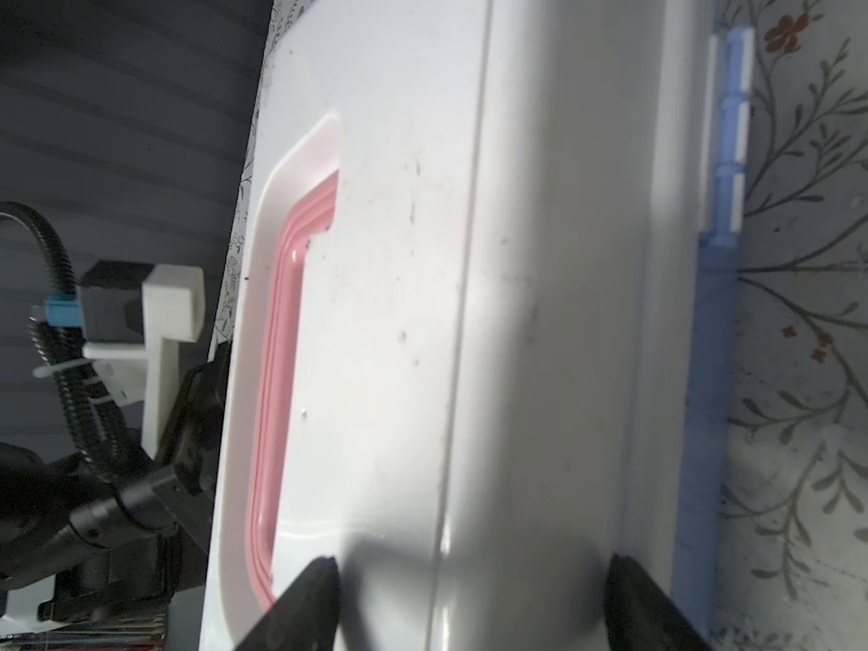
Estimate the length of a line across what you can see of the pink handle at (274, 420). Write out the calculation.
Physical size ≈ 12.4 cm
Edge pixels: (250, 582), (310, 192)
Size in pixels = √((310 - 250)² + (582 - 192)²) = 395 px
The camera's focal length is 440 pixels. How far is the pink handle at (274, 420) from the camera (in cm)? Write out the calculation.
Depth = focal length × physical size / size in pixels = 440 × 12.4 / 395 = 13.8 cm
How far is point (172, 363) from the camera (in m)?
0.222
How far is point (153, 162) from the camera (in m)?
0.574
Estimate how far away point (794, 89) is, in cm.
15.1
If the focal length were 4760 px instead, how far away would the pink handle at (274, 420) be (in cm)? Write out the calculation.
Depth = focal length × physical size / size in pixels = 4760 × 12.4 / 395 = 149.4 cm
